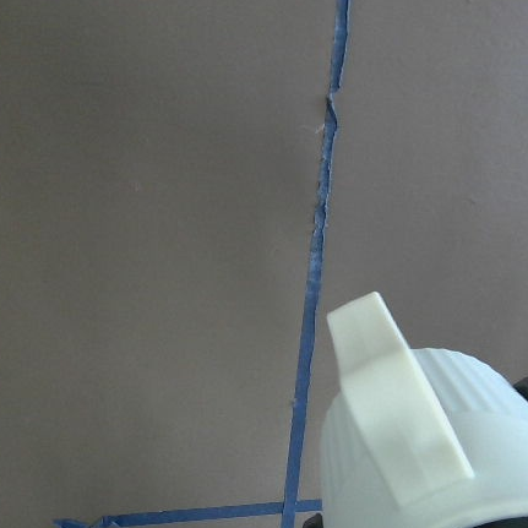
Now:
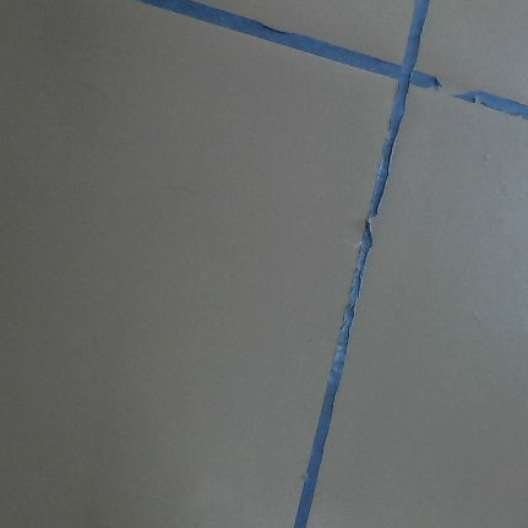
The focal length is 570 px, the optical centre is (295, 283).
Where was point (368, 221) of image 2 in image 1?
[329, 97]
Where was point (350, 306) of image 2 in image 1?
[321, 205]
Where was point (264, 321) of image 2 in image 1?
[219, 234]
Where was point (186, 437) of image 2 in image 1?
[151, 375]
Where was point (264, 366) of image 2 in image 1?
[227, 286]
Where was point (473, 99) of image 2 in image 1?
out of view
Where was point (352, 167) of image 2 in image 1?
[300, 30]
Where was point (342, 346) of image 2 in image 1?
[316, 252]
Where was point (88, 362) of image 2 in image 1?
[20, 303]
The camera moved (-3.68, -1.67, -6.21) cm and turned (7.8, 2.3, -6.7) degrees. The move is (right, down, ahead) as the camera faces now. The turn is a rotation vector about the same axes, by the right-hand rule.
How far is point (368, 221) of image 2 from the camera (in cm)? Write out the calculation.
Same point in image 1: (329, 97)
Lens distortion: small
Without the rotation = (329, 97) rotated by (-7.8, -2.3, 6.7) degrees = (322, 184)
Disparity in x = 322 - 368 = -46 px
Pixels from centre = 322 - 295 = 27 px
Depth = (focal length · move right - pixels from centre · move ahead) / disparity = (570 · (-3.68) - 27 · (-6.21)) / (-46) = (-2097.6 - (-167.67)) / (-46) = -1929.93 / (-46) = 42.0 cm
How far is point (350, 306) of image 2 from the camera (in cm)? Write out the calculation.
Same point in image 1: (321, 205)
Lens distortion: small
Without the rotation = (321, 205) rotated by (-7.8, -2.3, 6.7) degrees = (302, 285)
Disparity in x = 302 - 350 = -48 px
Pixels from centre = 302 - 295 = 7 px
Depth = (focal length · move right - pixels from centre · move ahead) / disparity = (570 · (-3.68) - 7 · (-6.21)) / (-48) = (-2097.6 - (-43.47)) / (-48) = -2054.13 / (-48) = 42.8 cm
